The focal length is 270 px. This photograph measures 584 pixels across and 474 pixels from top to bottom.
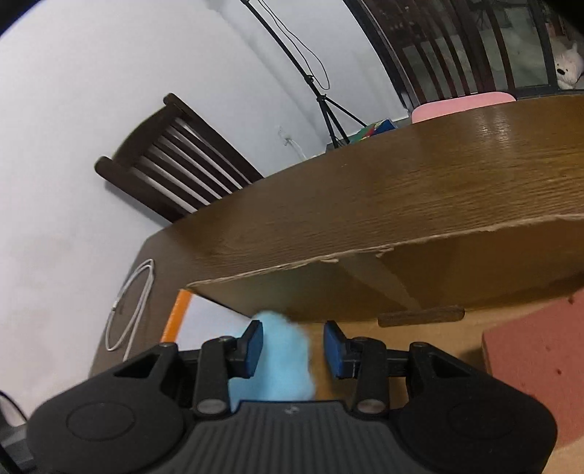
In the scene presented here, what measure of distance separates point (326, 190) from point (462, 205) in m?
0.15

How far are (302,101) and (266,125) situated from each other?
44.9cm

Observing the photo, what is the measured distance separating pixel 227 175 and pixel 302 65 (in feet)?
2.97

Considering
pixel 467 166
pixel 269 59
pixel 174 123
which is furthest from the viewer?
pixel 269 59

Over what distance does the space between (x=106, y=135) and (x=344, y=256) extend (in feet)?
2.43

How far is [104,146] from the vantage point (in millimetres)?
532

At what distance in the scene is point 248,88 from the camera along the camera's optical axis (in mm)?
1101

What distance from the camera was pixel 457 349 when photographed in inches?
5.09

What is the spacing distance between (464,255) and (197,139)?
2.743 ft

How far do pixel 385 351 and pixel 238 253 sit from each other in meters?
0.26

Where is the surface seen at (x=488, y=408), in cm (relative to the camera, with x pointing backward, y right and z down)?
(-4.6, 4.8, 3.5)

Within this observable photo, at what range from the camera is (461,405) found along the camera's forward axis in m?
0.05

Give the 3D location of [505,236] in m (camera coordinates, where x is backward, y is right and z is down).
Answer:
(-0.089, 0.090, -0.012)

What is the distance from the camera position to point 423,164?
8.91 inches

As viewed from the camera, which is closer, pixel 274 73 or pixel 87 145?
pixel 87 145

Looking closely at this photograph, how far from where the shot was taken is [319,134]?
161.6 cm

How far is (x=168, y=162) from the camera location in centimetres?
64.8

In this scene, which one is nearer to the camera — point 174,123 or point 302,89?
point 174,123

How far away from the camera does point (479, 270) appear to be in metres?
0.11

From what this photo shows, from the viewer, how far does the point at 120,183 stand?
51.6 centimetres

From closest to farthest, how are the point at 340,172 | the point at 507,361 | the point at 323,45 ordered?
the point at 507,361, the point at 340,172, the point at 323,45

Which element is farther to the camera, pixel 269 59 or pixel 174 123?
pixel 269 59

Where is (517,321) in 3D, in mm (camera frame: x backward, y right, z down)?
(-92, 105, 27)
